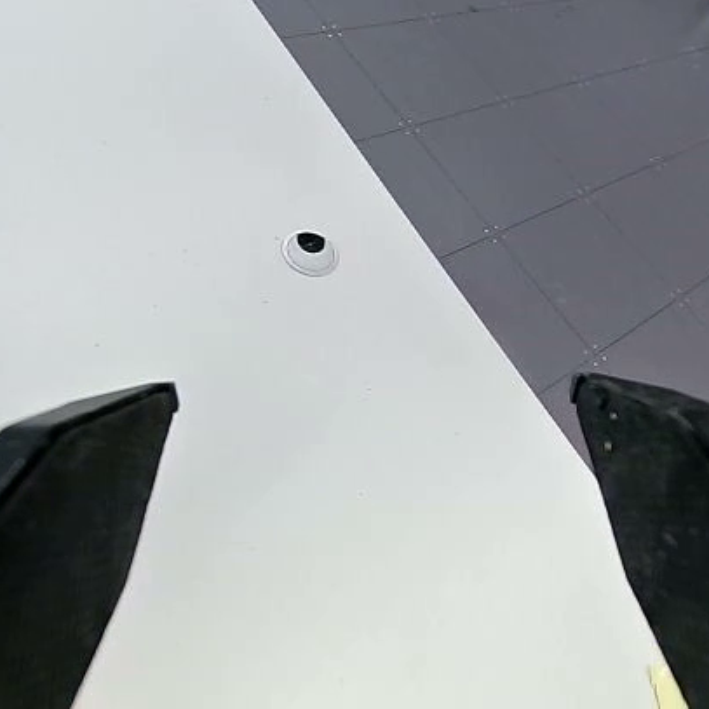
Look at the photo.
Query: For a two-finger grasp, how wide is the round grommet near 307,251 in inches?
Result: 2.1
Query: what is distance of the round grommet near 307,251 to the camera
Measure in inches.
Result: 20.6
